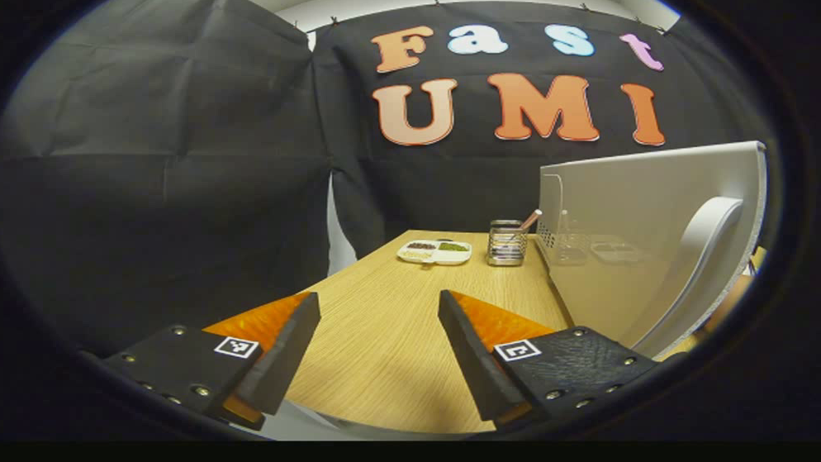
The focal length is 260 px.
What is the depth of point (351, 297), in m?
0.38
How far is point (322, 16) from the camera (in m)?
1.45
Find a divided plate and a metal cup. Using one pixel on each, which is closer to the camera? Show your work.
Divided plate: at (434, 250), depth ≈ 59.2 cm
Metal cup: at (507, 243), depth ≈ 48.8 cm
Comparison: 48.8 < 59.2
Closer to the camera: metal cup
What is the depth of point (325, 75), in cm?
115.7
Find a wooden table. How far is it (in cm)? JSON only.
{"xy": [389, 353], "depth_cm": 23.2}
